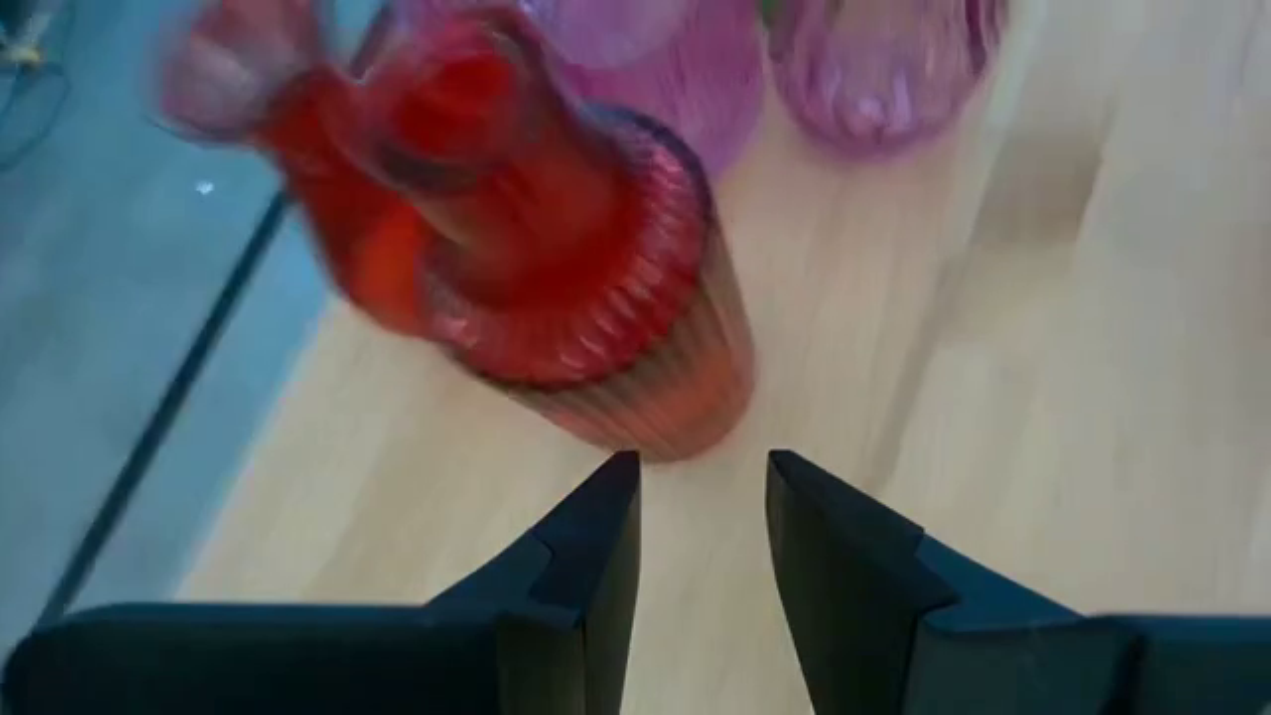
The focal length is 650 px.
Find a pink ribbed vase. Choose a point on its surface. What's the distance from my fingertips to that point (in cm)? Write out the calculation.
Where the fingertips would meet: pixel (700, 476), depth ≈ 11.0 cm
Pink ribbed vase: pixel (880, 60), depth ≈ 15.9 cm
Forward = object depth - fingertip depth = 15.9 - 11.0 = 4.9 cm
Right of the fingertips ≈ 4.9 cm
Down from the fingertips ≈ -9.4 cm
Total distance = √(forward² + right² + down²) = √(4.9² + 4.9² + (-9.4)²) = 11.7 cm
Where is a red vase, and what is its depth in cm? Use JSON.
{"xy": [580, 281], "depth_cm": 12.1}
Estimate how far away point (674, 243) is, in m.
0.120
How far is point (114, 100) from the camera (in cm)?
192.7
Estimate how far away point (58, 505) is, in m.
1.514
